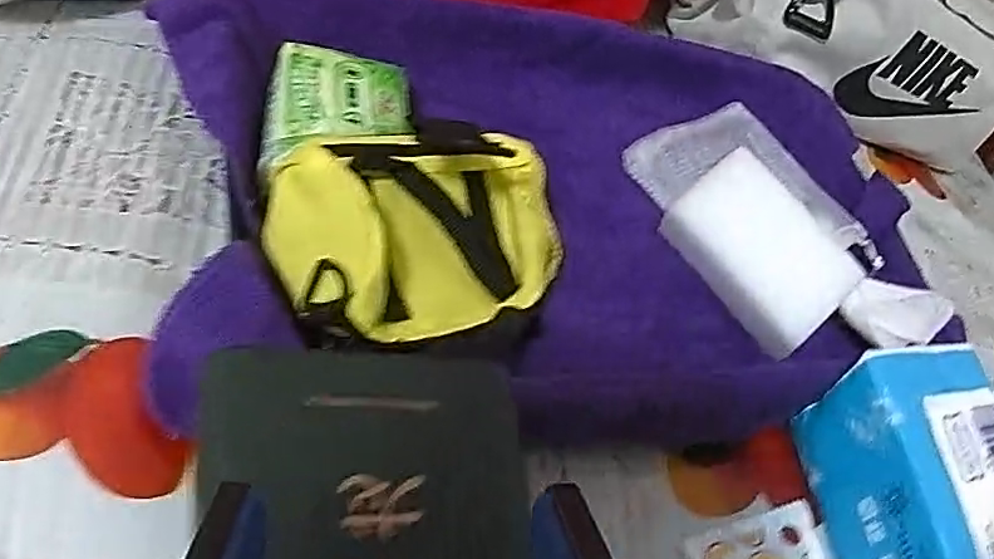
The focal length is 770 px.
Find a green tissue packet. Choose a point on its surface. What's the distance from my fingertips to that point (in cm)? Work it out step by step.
Where the fingertips would meet: pixel (396, 508), depth ≈ 13.1 cm
Green tissue packet: pixel (336, 91), depth ≈ 28.8 cm
Forward = object depth - fingertip depth = 28.8 - 13.1 = 15.7 cm
Right of the fingertips ≈ -2.3 cm
Down from the fingertips ≈ -11.8 cm
Distance = √(forward² + right² + down²) = √(15.7² + (-2.3)² + (-11.8)²) = 19.8 cm
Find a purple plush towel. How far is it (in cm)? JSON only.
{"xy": [537, 91], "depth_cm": 37.1}
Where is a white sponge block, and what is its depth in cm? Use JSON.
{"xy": [757, 254], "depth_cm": 29.3}
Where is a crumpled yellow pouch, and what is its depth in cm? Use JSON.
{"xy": [412, 241], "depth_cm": 25.9}
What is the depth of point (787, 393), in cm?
25.7
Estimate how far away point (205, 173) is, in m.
0.291
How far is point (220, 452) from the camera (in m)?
0.165
